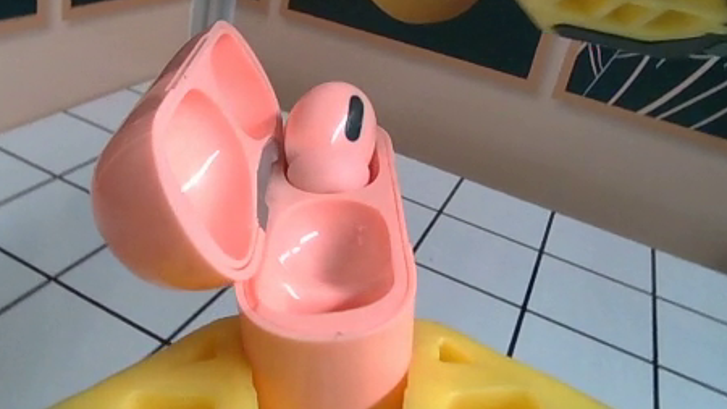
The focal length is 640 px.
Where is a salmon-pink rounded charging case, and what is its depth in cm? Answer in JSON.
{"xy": [325, 278], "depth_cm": 8.0}
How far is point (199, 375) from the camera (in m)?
0.072
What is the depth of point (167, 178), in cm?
6.4
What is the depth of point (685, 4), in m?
0.141
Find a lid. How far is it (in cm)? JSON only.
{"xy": [189, 120], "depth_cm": 8.0}
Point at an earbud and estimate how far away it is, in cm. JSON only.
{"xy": [333, 125], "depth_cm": 9.7}
